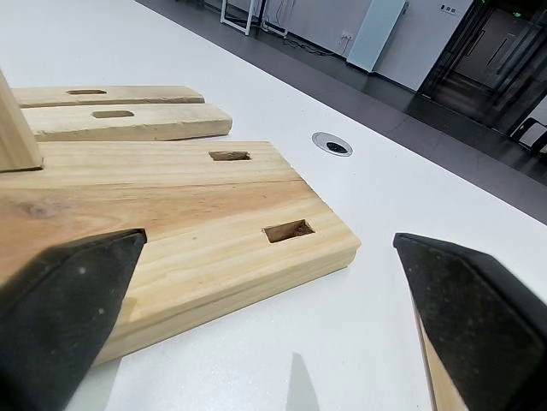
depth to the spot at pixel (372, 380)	13.7 cm
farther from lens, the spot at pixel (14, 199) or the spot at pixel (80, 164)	The spot at pixel (80, 164)
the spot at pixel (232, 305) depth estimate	13.5 cm
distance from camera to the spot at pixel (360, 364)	14.1 cm
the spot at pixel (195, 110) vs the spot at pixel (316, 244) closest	The spot at pixel (316, 244)
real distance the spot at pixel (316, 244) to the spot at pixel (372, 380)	7.7 cm
